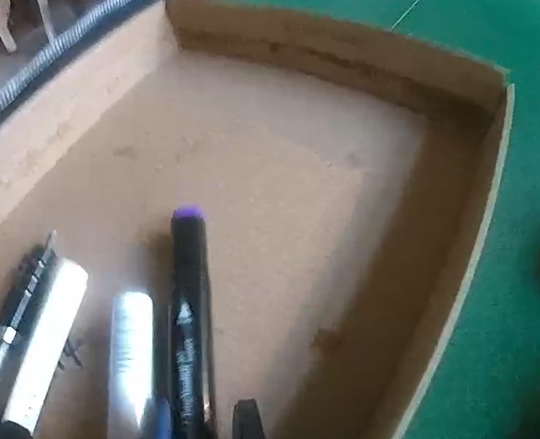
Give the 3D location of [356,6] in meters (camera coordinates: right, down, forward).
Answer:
(0.059, -0.138, 0.263)

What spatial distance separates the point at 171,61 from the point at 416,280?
0.174 metres

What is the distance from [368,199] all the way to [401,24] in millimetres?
147

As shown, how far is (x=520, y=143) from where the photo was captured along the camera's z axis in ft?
0.594

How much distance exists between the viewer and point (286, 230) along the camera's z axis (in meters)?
0.158

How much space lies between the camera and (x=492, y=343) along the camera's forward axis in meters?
0.129

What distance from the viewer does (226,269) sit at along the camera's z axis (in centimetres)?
15.0

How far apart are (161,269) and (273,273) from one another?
0.039 meters

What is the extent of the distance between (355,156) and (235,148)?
0.049 meters

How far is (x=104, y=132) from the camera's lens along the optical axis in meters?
0.205

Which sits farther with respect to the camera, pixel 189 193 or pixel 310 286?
pixel 189 193

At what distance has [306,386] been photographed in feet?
0.407

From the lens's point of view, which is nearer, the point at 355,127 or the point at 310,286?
the point at 310,286

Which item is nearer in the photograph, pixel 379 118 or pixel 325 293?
pixel 325 293

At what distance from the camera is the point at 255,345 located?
0.435 ft

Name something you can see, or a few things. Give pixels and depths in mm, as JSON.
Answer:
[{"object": "shallow cardboard tray", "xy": [313, 167], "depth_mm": 175}]

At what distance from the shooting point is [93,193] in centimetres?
18.1

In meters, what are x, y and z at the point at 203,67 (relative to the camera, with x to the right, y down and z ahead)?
(-0.032, -0.081, 0.226)
